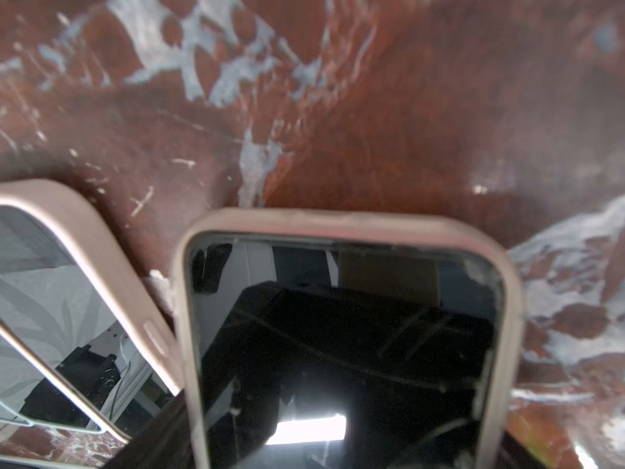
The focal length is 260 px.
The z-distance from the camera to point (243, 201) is 7 centimetres.
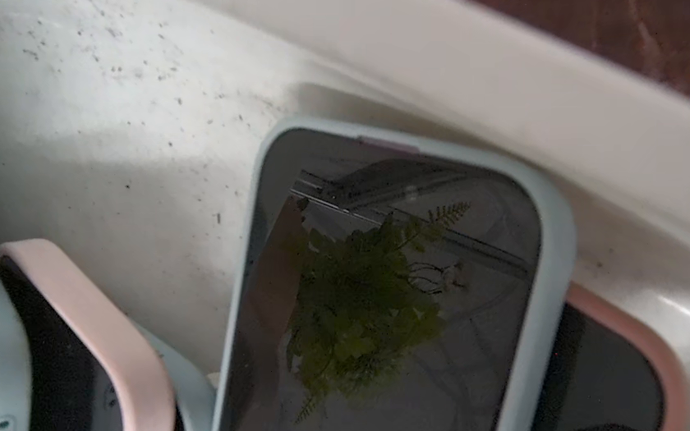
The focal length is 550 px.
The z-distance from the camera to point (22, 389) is 15 centimetres.
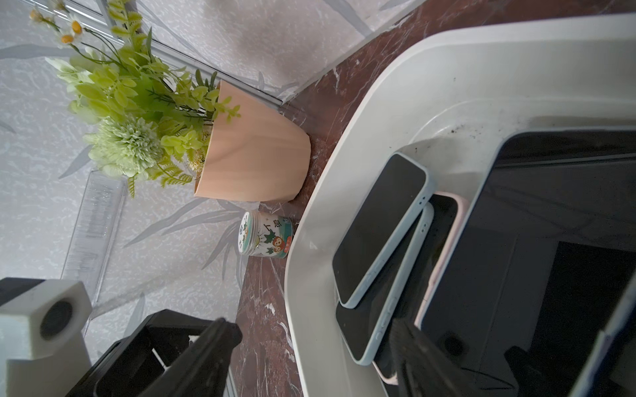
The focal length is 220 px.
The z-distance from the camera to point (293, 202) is 48 centimetres.
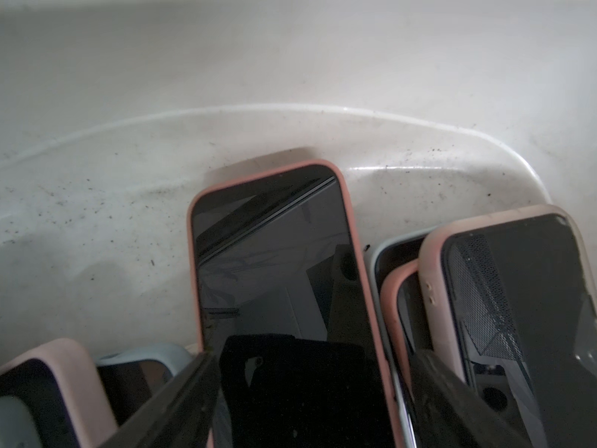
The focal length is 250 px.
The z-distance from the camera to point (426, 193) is 13 centimetres.
